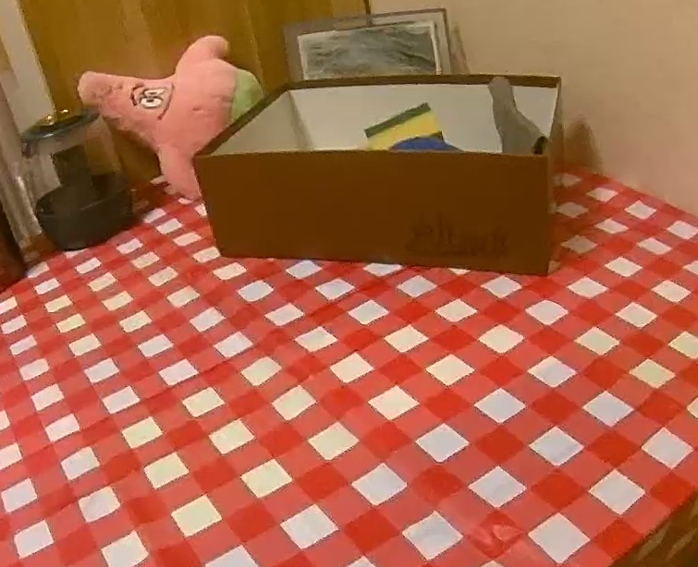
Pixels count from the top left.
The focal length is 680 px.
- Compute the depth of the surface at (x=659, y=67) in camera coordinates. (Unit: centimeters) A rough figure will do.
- Approximately 65 centimeters.
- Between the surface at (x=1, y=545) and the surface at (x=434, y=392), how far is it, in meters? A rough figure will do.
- Approximately 0.33 meters.
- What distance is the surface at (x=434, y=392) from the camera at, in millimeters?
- Approximately 499 millimeters.
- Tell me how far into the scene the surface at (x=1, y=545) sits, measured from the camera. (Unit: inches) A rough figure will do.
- Approximately 16 inches.
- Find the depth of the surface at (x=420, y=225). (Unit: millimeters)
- Approximately 626 millimeters.
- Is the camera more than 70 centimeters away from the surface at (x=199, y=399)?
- No.
